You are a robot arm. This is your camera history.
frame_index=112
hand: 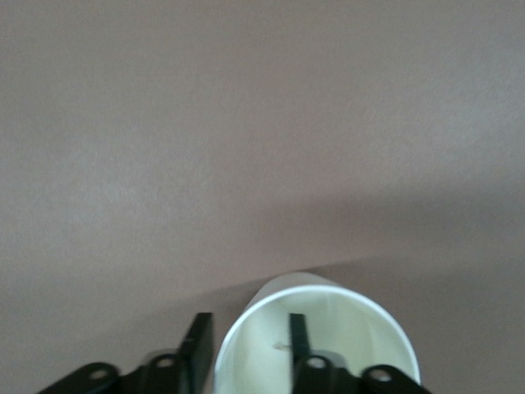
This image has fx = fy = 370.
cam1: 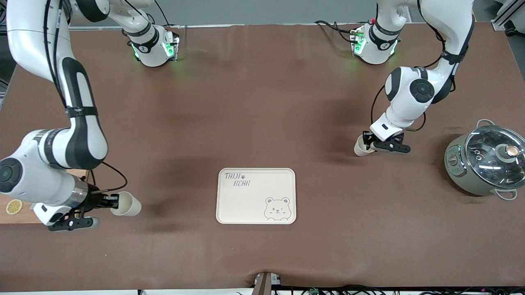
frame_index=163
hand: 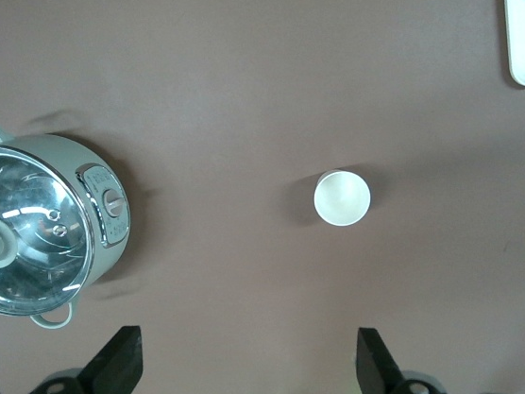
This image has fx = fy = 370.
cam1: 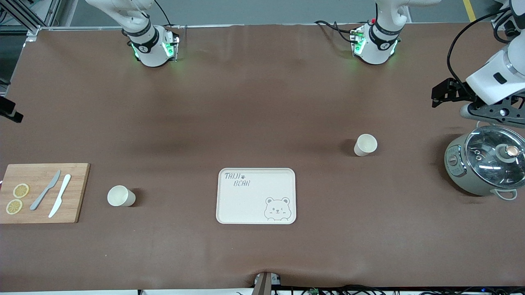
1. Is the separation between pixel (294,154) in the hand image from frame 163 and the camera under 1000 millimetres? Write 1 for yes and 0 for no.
1
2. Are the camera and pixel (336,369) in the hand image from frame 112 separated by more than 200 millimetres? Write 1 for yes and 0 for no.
0
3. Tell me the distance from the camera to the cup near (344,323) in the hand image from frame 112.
About 193 millimetres.
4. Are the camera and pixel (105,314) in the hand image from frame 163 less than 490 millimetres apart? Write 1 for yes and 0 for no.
0
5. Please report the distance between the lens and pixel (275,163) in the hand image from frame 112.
Maybe 216 millimetres.
